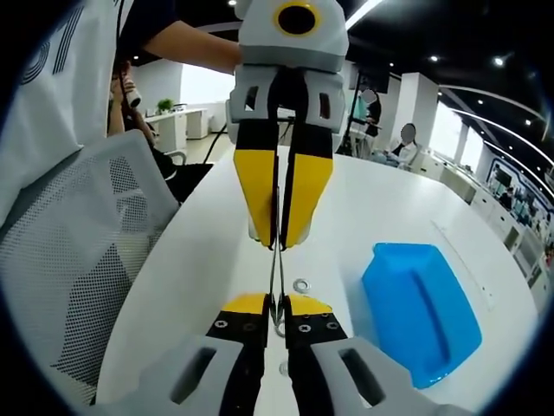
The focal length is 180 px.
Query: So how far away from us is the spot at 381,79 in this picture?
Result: The range from the camera to the spot at 381,79 is 1.21 m.
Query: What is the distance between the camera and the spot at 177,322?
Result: The camera depth at the spot at 177,322 is 0.13 m.
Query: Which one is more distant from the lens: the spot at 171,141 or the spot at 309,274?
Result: Of the spot at 171,141 and the spot at 309,274, the more distant from the viewpoint is the spot at 171,141.
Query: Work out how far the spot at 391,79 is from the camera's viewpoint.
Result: The spot at 391,79 is at a depth of 2.95 m.
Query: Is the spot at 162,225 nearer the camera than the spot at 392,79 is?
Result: yes
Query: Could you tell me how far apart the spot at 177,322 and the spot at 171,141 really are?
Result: The straight-line distance between the spot at 177,322 and the spot at 171,141 is 3.49 m.
